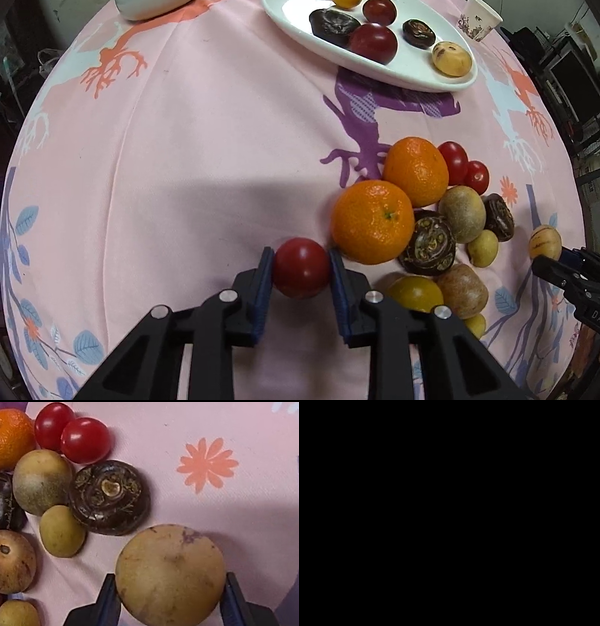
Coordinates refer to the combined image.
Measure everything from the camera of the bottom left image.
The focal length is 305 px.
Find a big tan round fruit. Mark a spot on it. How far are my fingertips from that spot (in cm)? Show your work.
Where the fingertips would meet: pixel (175, 589), depth ≈ 12.9 cm
Big tan round fruit: pixel (171, 576), depth ≈ 10.1 cm
Forward = object depth - fingertip depth = 10.1 - 12.9 = -2.8 cm
Right of the fingertips ≈ -0.2 cm
Down from the fingertips ≈ -1.2 cm
Straight-line distance = sqrt(forward^2 + right^2 + down^2) = sqrt((-2.8)^2 + (-0.2)^2 + (-1.2)^2) = 3.1 cm
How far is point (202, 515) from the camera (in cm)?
16.0
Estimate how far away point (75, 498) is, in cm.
15.4
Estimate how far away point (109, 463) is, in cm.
16.4
